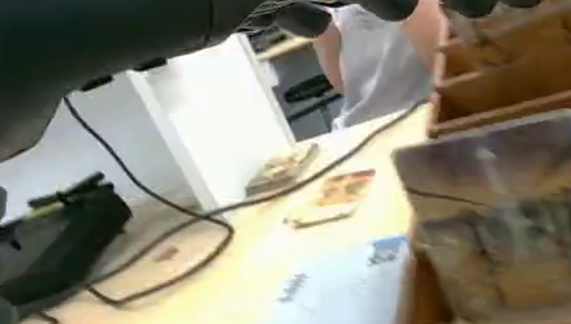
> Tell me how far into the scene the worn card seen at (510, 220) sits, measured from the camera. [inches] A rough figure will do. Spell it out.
six inches
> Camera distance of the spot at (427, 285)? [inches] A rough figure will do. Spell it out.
seven inches
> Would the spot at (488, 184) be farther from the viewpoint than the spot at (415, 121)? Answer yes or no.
no
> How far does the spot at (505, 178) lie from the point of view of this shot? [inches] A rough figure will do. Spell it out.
six inches
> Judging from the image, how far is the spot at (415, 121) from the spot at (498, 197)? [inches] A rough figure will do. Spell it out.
sixteen inches
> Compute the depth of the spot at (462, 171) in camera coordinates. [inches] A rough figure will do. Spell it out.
six inches
